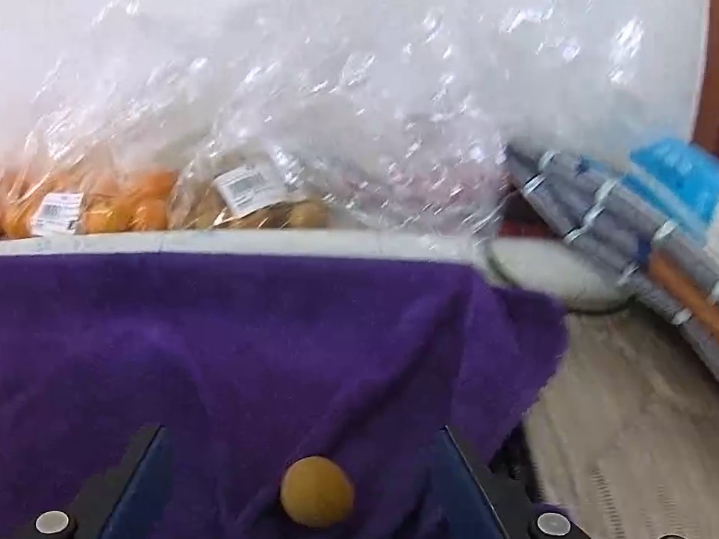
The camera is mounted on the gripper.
est. distance the yellow-brown round fruit seen at [316, 491] to the towel seen at [217, 343] ... 9.8cm
the yellow-brown round fruit grasp width ... 2.5cm
the towel distance from viewpoint ... 21.9cm
